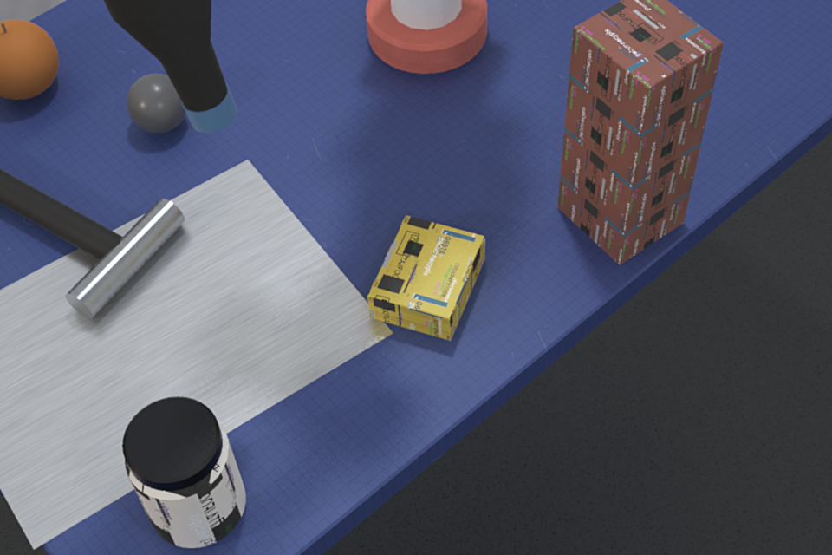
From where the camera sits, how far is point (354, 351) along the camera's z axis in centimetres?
92.2

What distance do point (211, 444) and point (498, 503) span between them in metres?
0.83

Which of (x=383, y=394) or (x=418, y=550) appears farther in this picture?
(x=418, y=550)

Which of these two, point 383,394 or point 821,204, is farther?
point 821,204

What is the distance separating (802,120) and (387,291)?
0.40 m

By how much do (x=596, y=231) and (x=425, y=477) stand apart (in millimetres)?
690

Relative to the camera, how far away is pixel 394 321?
0.93 metres

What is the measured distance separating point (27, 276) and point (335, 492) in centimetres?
31.7

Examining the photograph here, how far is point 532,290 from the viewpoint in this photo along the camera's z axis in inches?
37.37

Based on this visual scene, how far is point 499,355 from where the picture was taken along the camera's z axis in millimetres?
915

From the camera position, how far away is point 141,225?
38.07 inches

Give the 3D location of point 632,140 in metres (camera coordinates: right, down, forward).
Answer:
(0.149, -0.095, 0.850)

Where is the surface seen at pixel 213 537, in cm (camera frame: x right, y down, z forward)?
(-13.5, 17.4, 82.3)

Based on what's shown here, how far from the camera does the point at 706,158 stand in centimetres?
102.1

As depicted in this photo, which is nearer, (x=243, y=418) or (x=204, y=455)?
(x=204, y=455)

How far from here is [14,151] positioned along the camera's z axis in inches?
41.53

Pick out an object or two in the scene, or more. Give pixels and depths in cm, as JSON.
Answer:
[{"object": "jar", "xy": [184, 472], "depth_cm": 75.7}, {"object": "box", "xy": [634, 122], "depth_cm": 83.6}]

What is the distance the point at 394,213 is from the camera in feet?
3.28
